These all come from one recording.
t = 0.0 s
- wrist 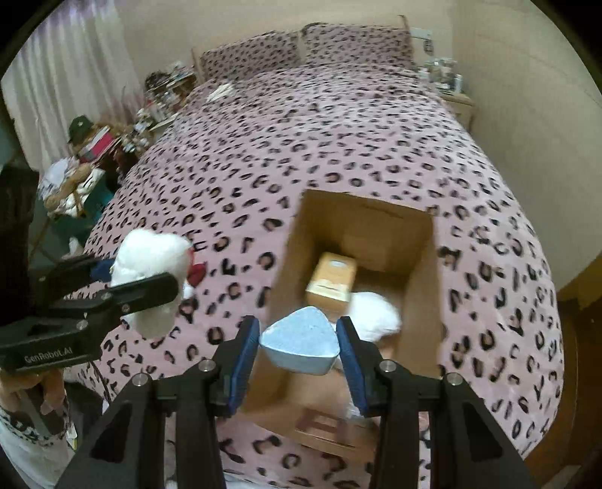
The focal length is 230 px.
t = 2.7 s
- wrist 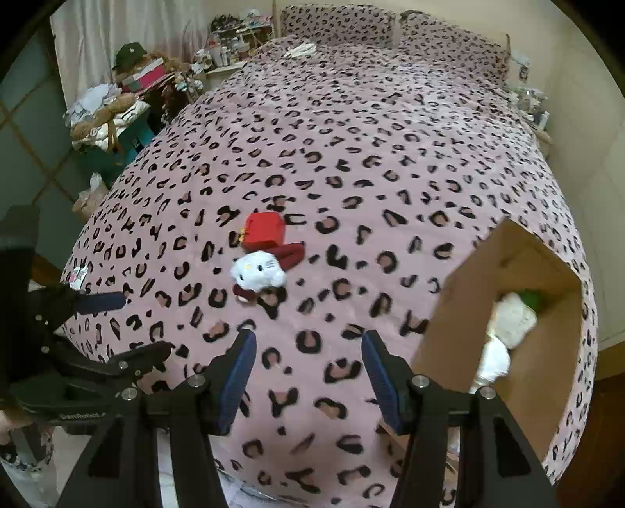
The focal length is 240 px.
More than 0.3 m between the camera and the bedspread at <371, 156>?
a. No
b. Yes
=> b
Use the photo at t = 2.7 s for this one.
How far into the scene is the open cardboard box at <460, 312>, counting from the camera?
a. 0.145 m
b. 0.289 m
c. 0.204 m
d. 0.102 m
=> c
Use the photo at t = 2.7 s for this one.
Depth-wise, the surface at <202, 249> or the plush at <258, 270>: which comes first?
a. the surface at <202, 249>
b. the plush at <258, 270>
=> b
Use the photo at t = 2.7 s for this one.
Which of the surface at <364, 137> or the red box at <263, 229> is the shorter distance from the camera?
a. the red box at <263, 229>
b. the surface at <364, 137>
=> a
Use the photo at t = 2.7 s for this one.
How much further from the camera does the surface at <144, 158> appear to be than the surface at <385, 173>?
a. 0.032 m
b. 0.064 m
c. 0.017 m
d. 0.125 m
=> d
